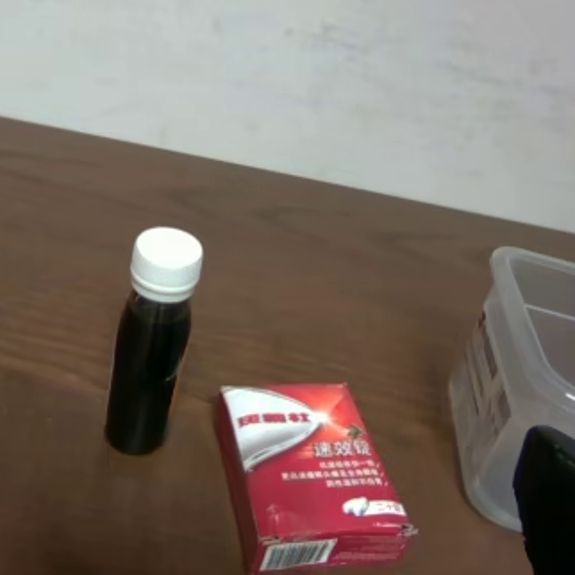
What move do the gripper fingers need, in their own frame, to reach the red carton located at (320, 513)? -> Roughly 4.0 cm to the right, 13.3 cm down and 10.0 cm forward.
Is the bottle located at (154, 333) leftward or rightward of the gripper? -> Pretty sure it's left.
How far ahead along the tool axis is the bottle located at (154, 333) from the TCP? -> Still 13.9 cm.
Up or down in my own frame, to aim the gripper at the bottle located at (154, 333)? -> In the gripper's frame, the vertical direction toward the bottle located at (154, 333) is down.
